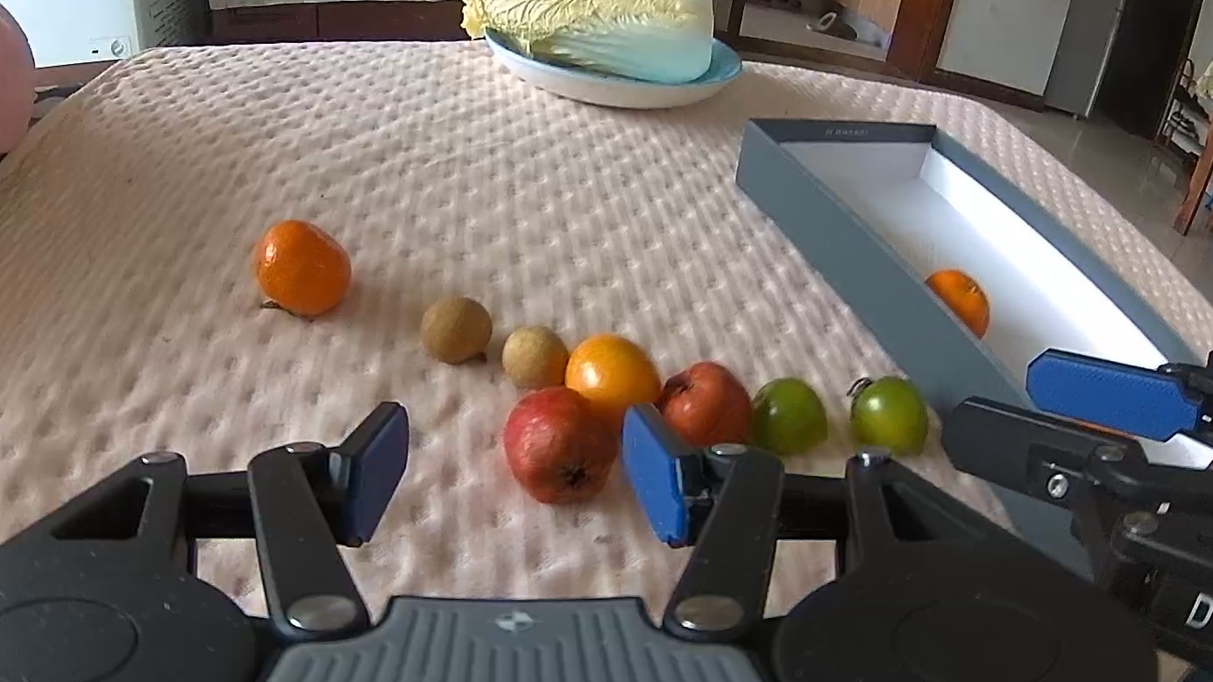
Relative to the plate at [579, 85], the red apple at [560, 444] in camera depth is closer.
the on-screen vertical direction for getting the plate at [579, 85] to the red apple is down
